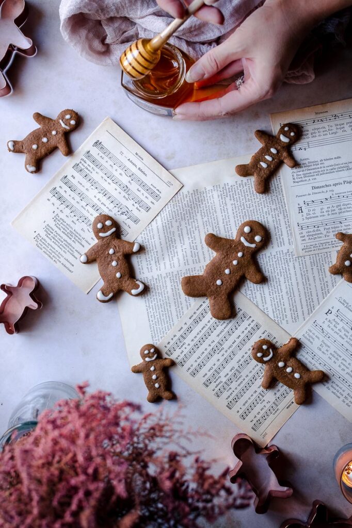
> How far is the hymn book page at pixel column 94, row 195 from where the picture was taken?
31.4 inches
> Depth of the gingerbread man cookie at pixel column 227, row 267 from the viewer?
30.8 inches
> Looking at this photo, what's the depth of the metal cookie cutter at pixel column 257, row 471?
30.3 inches
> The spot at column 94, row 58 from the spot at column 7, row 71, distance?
4.6 inches
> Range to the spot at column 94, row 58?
30.7 inches
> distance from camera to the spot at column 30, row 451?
23.8 inches
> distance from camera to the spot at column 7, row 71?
31.8 inches
